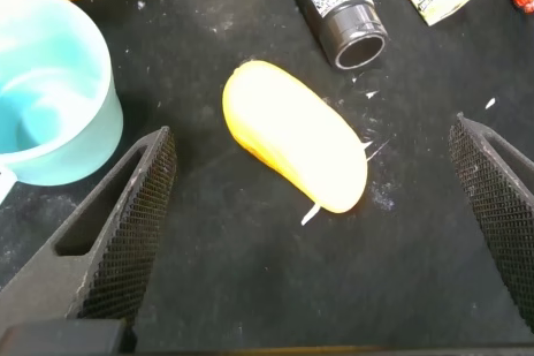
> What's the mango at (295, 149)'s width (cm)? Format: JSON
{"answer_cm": 5.5}
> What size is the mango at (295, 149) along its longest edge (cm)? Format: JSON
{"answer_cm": 11.6}
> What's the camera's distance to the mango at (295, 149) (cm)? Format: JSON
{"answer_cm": 23.6}
